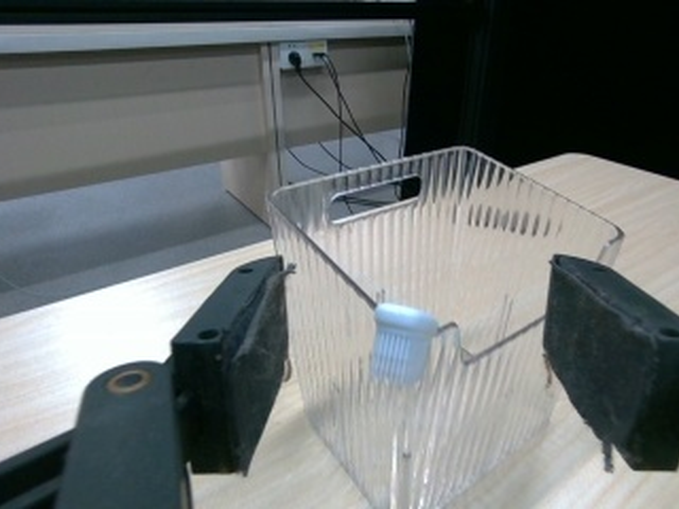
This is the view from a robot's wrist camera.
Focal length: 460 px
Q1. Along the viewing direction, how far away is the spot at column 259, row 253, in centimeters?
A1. Approximately 36.8 centimeters.

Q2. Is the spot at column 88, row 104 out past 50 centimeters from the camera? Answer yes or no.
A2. yes

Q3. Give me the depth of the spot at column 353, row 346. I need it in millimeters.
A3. 148 millimeters from the camera.

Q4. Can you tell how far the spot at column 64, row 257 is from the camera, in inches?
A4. The spot at column 64, row 257 sits about 65.3 inches away.

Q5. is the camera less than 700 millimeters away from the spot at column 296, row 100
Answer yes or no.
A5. no

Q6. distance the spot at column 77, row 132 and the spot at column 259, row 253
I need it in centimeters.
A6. About 113.4 centimeters, straight-line.

